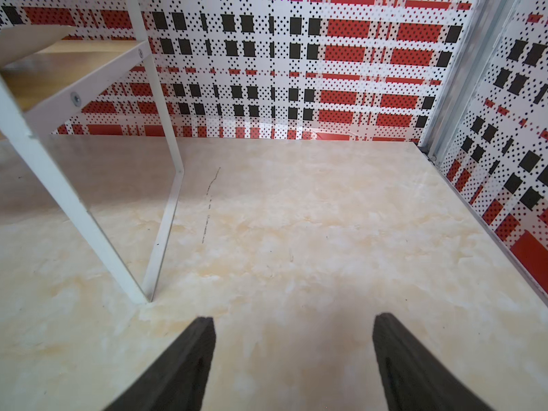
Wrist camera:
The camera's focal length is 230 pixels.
camera-to-surface at 241,121 distance (cm) ... 48.4
the surface at 473,322 compared to the surface at 74,107, nearer ... surface at 74,107
the surface at 480,85 distance from the surface at 74,107 (cm) ... 50.2
depth to the surface at 480,85 (cm) ... 33.8
depth at the surface at 270,354 (cm) ... 18.9
the surface at 493,244 camera range (cm) ... 26.2
